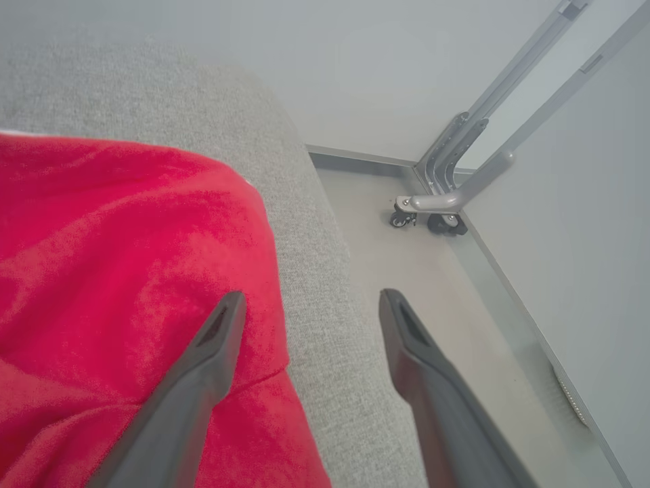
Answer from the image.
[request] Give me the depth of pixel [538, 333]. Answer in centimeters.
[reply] Its depth is about 61.5 cm.
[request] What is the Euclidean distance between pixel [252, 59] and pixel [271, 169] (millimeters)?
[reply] About 433 mm, straight-line.
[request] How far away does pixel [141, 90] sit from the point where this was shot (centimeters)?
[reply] Approximately 18.7 cm.
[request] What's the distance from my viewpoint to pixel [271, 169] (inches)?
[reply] Estimated at 8.0 in.
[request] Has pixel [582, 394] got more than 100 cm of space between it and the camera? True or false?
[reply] false
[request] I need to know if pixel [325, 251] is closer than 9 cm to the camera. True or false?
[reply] false
